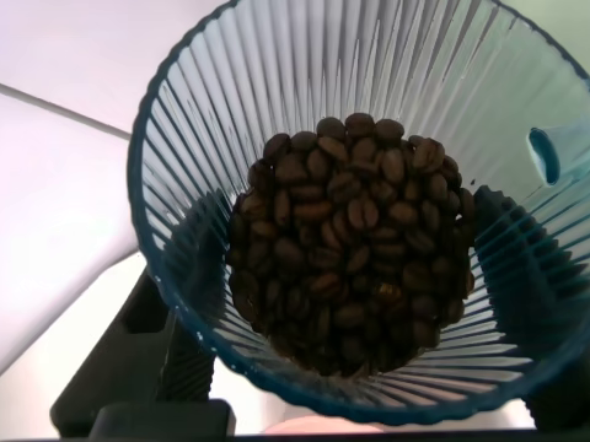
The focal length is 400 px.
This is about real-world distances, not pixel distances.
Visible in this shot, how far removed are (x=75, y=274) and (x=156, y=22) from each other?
24.3 cm

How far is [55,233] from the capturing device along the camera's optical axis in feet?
0.999

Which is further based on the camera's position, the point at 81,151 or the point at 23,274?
the point at 23,274

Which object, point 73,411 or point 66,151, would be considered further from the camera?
point 66,151

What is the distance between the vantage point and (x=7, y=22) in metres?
0.183

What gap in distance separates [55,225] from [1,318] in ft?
0.411

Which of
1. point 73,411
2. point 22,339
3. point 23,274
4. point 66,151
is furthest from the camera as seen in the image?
point 22,339

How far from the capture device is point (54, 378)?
1.285 ft

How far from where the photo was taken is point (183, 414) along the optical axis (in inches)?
2.45

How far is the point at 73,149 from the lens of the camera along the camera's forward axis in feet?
0.825

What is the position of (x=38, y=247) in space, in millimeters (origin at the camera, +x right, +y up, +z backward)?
(-191, -20, -306)

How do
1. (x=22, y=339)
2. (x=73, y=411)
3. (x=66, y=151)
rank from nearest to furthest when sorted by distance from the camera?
(x=73, y=411), (x=66, y=151), (x=22, y=339)

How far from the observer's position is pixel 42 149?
0.240 m

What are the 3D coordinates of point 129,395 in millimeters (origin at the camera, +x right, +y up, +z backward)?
(-27, -29, -67)

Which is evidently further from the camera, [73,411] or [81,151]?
[81,151]

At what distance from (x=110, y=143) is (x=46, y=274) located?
0.485 feet

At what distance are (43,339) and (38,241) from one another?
15.9cm

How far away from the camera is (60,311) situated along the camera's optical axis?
396 millimetres

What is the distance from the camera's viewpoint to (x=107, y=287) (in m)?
0.373

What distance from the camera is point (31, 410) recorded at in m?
0.401

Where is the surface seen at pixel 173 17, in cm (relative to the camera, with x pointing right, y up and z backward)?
(-6.5, 10.9, -21.5)

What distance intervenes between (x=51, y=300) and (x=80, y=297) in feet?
0.080
